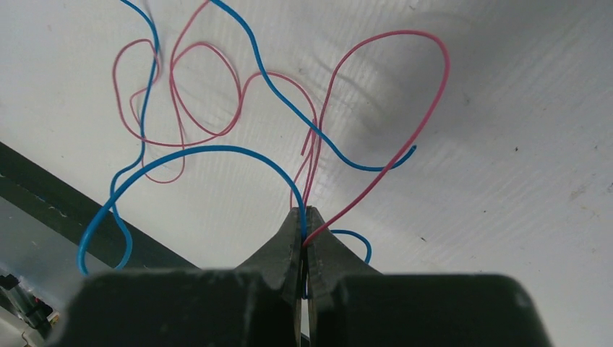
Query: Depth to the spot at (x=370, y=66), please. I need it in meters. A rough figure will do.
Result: 0.14 m.
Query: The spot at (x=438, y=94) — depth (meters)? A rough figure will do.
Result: 0.13 m.
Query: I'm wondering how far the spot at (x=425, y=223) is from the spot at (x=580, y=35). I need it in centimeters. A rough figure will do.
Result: 10 cm.
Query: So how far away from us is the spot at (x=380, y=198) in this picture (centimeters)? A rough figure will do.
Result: 18 cm.
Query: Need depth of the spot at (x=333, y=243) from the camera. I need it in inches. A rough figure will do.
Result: 4 in.
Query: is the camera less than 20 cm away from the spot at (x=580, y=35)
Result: Yes.
